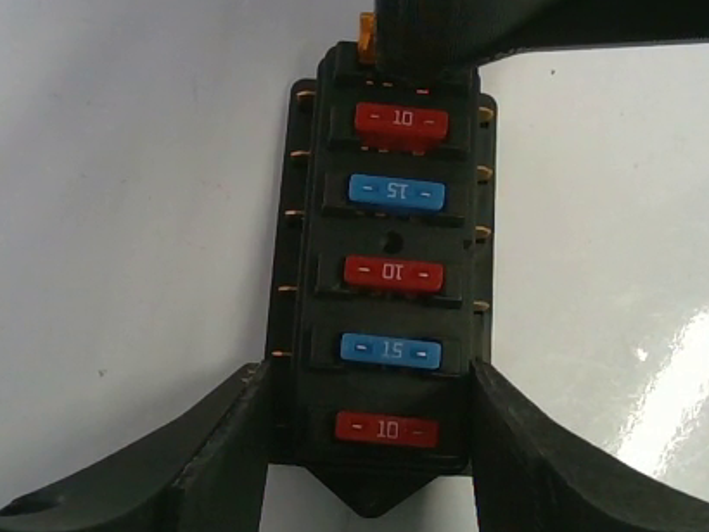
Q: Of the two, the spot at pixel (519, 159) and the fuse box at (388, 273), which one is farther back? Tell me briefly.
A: The spot at pixel (519, 159) sits farther back.
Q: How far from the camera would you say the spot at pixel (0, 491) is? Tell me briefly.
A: Maybe 6.0 inches.
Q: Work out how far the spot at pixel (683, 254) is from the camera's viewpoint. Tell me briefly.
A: Around 6.9 inches.
